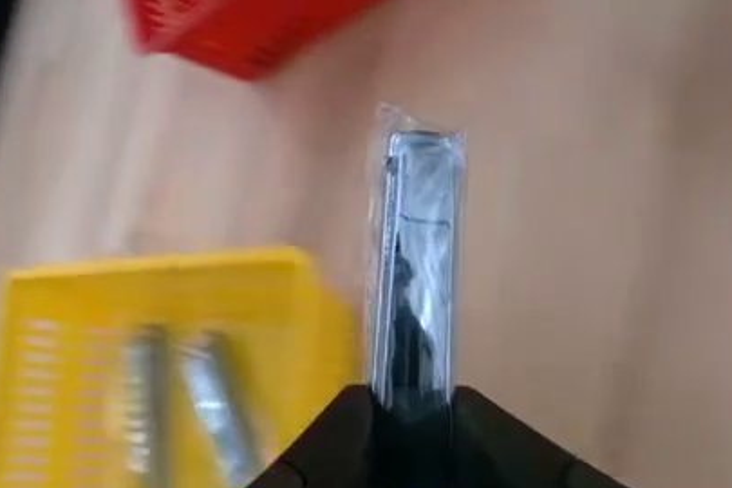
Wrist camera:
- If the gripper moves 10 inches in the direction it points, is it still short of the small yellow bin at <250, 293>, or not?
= No.
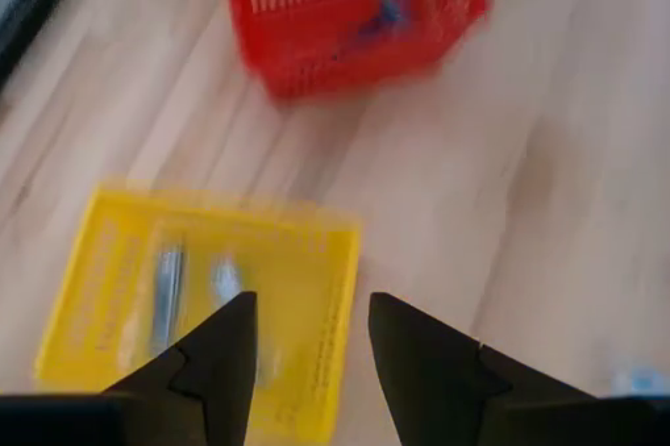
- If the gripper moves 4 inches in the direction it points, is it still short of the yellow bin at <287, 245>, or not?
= Yes.
